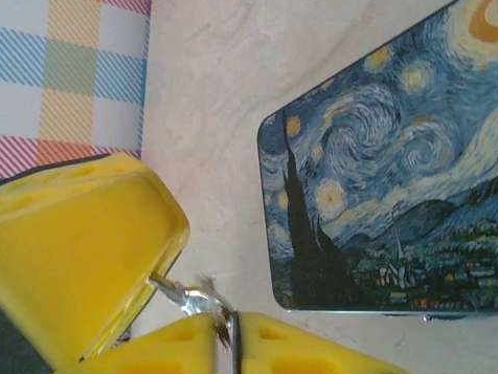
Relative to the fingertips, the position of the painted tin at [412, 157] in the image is higher.
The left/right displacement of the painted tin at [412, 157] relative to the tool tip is 3.4in to the right.
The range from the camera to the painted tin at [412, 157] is 7.3in.
